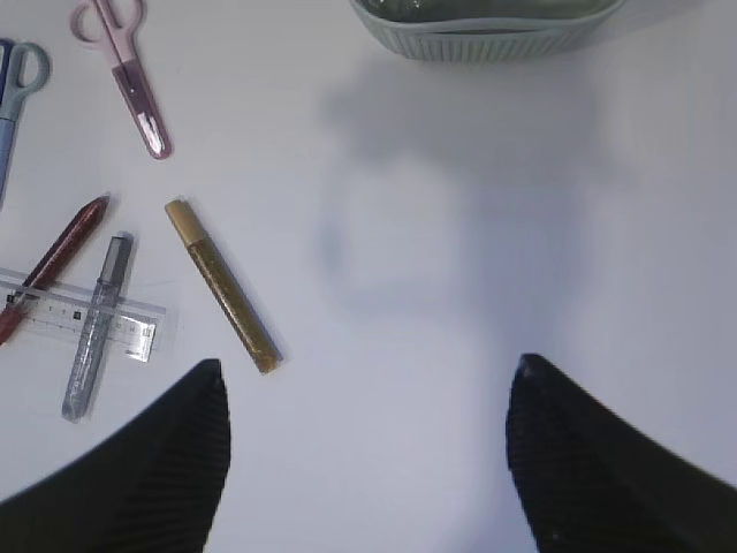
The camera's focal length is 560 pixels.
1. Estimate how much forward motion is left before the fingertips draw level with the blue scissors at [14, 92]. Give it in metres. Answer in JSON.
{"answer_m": 0.32}
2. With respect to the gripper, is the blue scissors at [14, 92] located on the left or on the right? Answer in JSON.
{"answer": "left"}
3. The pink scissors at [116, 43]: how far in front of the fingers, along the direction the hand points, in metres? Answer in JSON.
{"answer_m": 0.32}
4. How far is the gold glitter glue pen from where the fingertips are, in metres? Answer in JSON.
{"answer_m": 0.27}
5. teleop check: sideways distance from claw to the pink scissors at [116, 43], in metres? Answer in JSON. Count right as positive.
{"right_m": -0.16}
